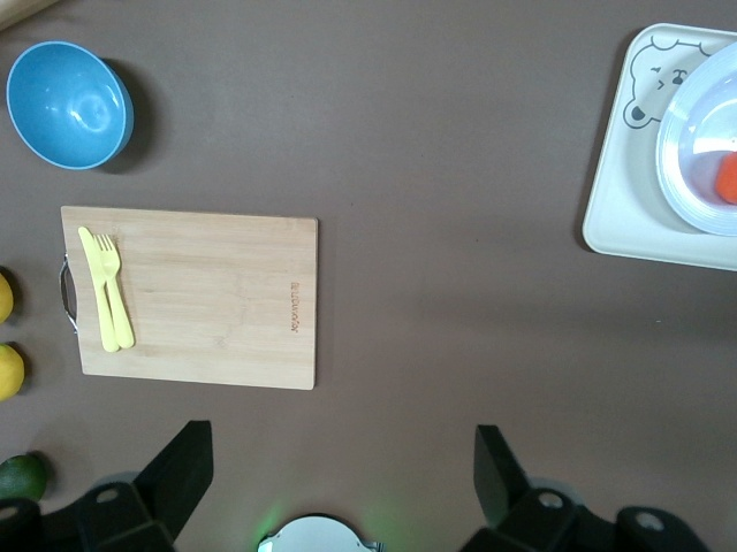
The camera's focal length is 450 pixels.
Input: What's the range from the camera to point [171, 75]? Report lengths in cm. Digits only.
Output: 53.4
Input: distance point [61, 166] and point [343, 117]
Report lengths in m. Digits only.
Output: 0.336
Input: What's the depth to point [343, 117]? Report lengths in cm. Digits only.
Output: 54.2
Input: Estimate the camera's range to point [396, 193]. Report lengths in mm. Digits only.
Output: 564
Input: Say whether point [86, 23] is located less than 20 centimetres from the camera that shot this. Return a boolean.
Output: False
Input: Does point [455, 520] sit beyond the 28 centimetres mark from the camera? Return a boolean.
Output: True
